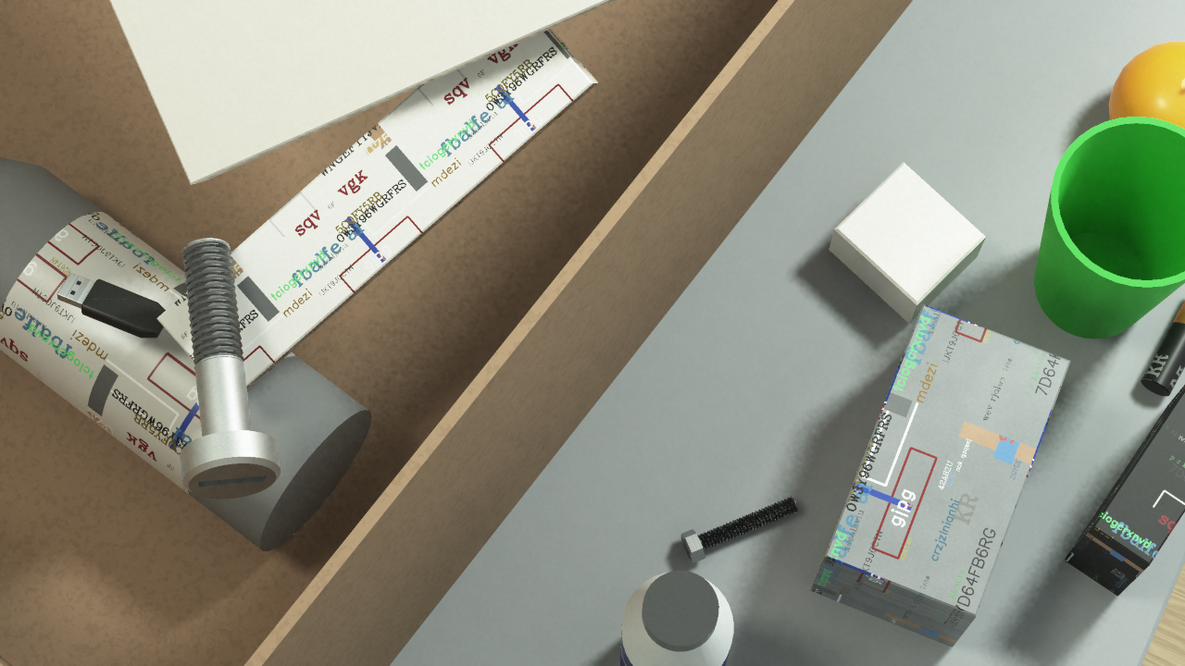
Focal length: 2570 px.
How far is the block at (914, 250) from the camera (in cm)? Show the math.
Real span ≈ 5.3 cm
Edges: (862, 202), (949, 282)
Span in the image = √((949 - 862)² + (282 - 202)²) = 118 px
Depth = focal length · real span / span in the image = 2570 · 5.3 / 118 = 115.4 cm
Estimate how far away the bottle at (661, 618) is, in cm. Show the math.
Real span ≈ 4.4 cm
Edges: (622, 618), (732, 618)
Span in the image = 732 - 622 = 110 px
Depth = focal length · real span / span in the image = 2570 · 4.4 / 110 = 102.8 cm
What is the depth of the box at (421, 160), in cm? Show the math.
Real span ≈ 17.4 cm
Edges: (238, 321), (560, 39)
Span in the image = √((560 - 238)² + (321 - 39)²) = 428 px
Depth = focal length · real span / span in the image = 2570 · 17.4 / 428 = 104.5 cm
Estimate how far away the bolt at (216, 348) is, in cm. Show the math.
Real span ≈ 10.6 cm
Edges: (203, 239), (234, 498)
Span in the image = √((234 - 203)² + (498 - 239)²) = 261 px
Depth = focal length · real span / span in the image = 2570 · 10.6 / 261 = 104.4 cm
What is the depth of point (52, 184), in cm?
113.0
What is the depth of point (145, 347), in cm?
109.2
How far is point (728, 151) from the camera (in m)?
1.06
